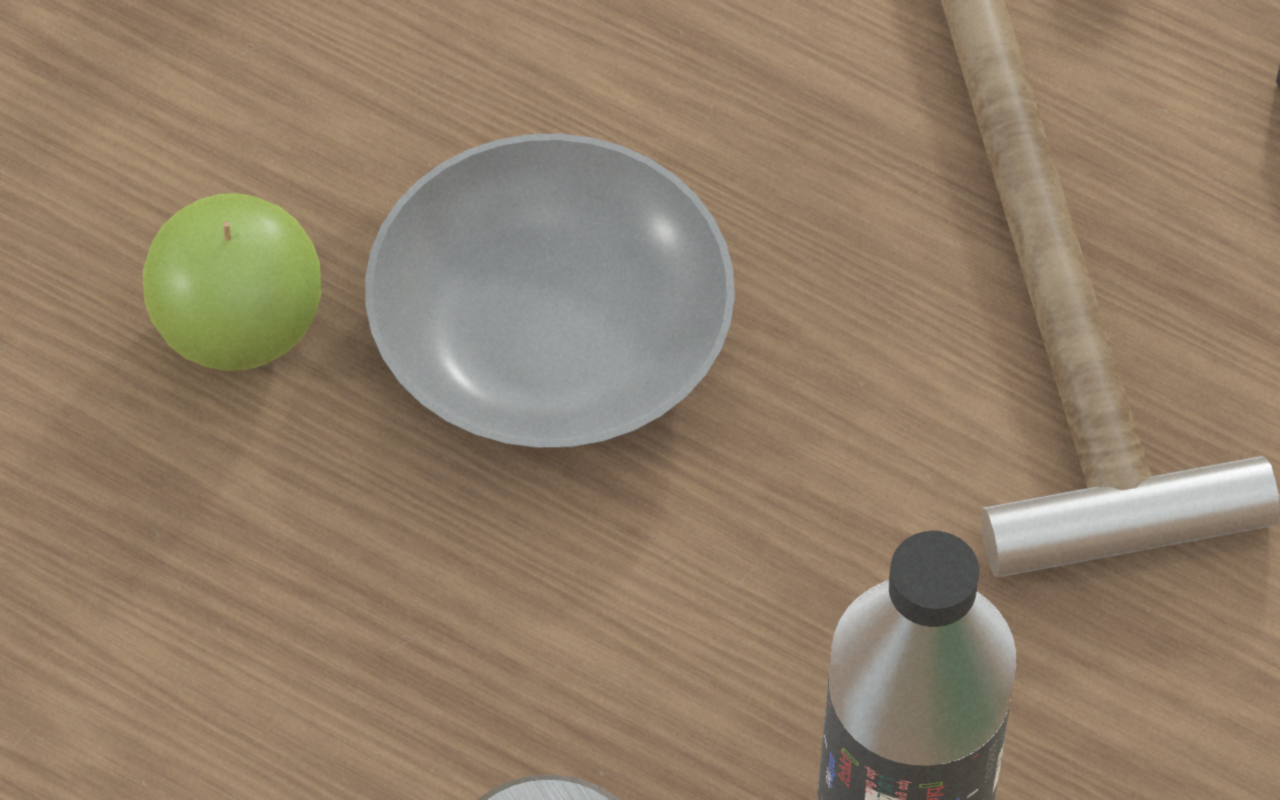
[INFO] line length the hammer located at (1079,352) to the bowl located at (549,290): 0.2 m
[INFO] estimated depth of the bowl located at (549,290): 2.0 m
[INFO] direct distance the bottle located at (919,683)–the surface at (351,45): 0.5 m
